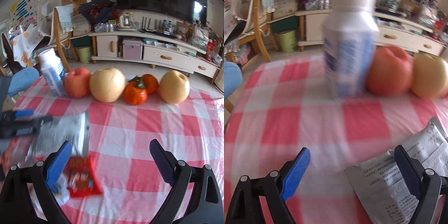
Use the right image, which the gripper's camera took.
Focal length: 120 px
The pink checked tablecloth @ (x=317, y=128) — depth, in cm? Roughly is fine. 14
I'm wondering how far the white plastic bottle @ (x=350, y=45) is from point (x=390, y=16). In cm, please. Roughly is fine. 122
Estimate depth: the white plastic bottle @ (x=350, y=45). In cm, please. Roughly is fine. 9
